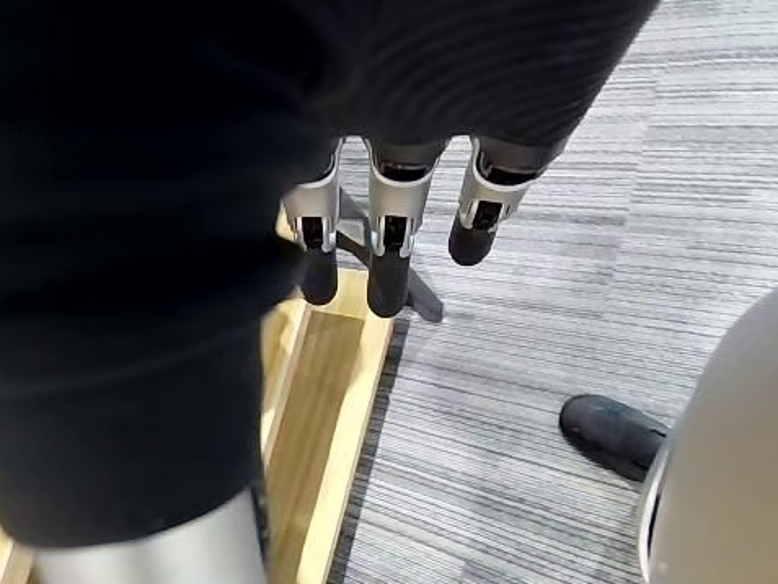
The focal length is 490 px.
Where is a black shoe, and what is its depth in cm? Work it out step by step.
Pixel: (605, 429)
Opposite edges: (594, 461), (623, 405)
Apparent span = √((623 - 594)² + (461 - 405)²) = 63 px
Real span ≈ 6.7 cm
Depth = focal length · real span / apparent span = 490 · 6.7 / 63 = 52.1 cm
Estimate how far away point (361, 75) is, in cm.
6.6
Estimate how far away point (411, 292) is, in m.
0.55
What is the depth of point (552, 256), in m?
0.58
